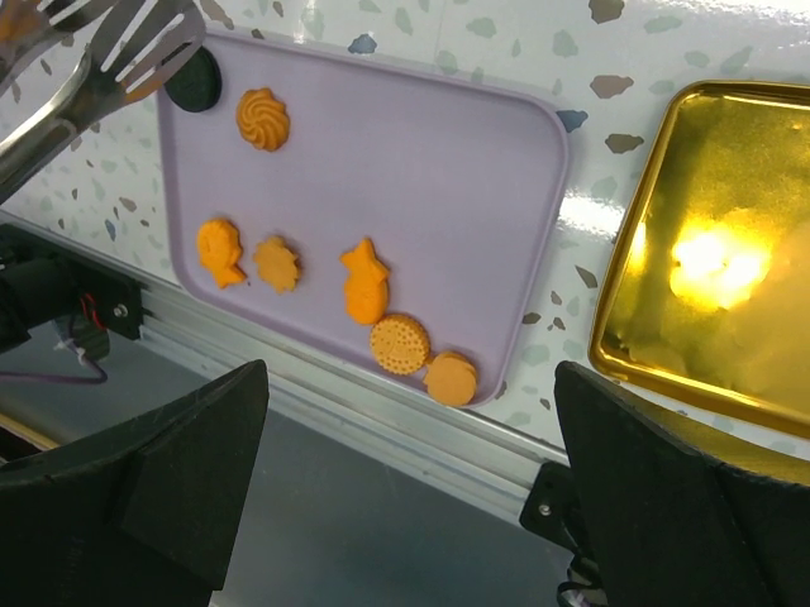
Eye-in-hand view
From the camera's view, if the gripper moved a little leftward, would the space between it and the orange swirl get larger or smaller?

Smaller.

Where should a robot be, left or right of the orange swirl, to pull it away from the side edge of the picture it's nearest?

Right.

